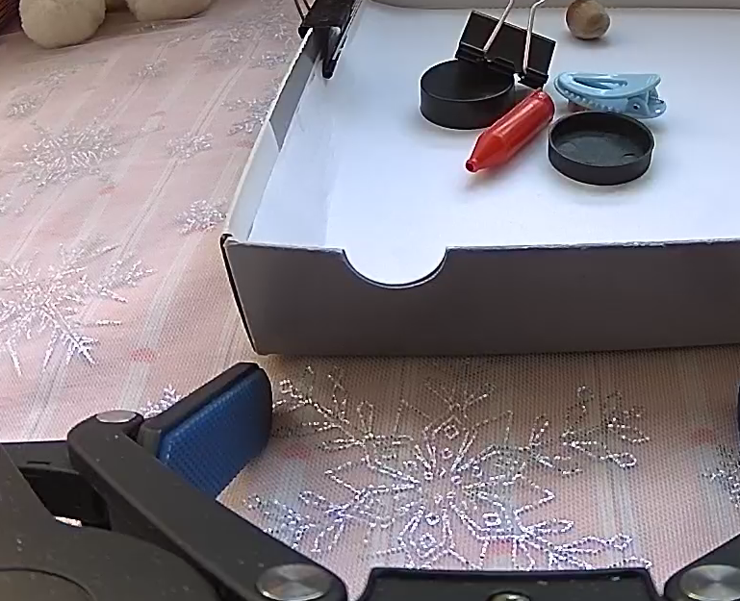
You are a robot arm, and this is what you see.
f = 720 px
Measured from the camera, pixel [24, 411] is 16 cm away.
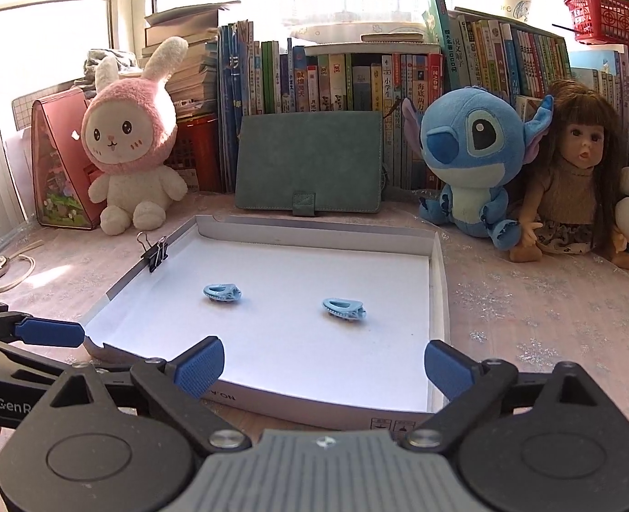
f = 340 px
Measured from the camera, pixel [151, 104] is 40 cm away.
